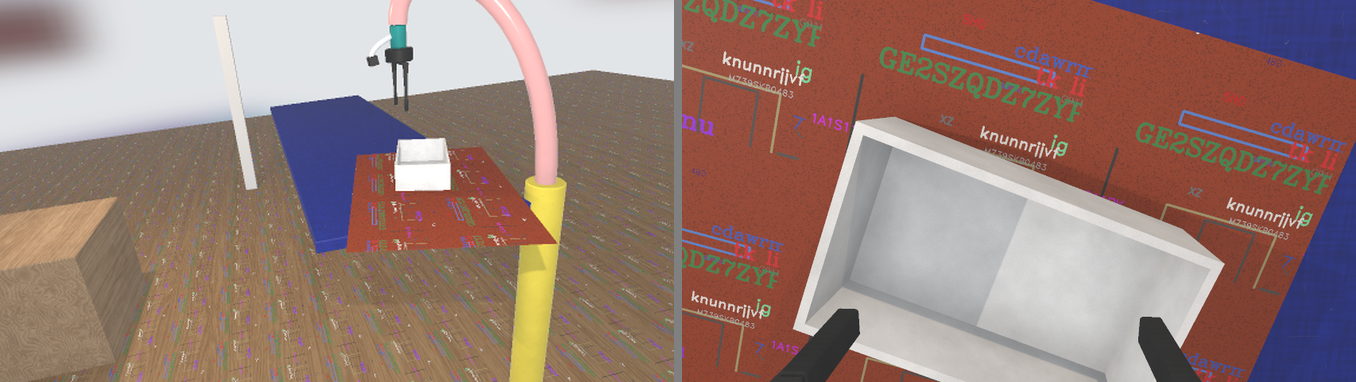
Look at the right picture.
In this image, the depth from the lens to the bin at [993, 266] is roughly 33 cm.
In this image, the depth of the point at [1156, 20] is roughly 29 cm.
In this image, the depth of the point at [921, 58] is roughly 30 cm.
